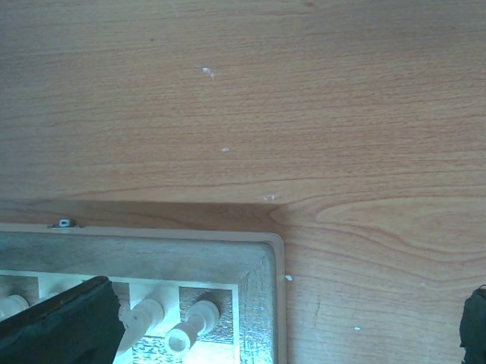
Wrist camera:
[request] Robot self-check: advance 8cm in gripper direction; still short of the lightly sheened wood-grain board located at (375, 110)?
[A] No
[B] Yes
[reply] B
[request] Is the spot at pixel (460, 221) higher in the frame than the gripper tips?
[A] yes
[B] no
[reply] A
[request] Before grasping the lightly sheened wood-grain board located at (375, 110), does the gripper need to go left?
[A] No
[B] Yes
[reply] A
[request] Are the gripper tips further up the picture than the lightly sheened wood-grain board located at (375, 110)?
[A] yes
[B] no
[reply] B
